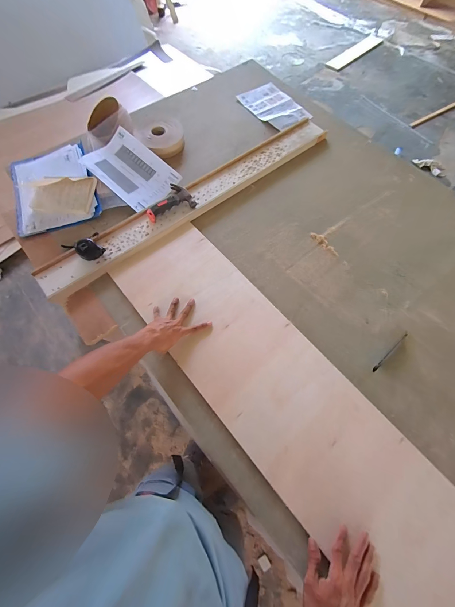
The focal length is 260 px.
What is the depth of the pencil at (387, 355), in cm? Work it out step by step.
Edge pixels: (407, 334), (372, 372)
Actual size across the view: about 14.2 cm
Apparent size = sqrt((407 - 372)^2 + (372 - 334)^2) = 52 px
Distance from the camera = focal length * actual size / apparent size = 260 * 14.2 / 52 = 71.0 cm
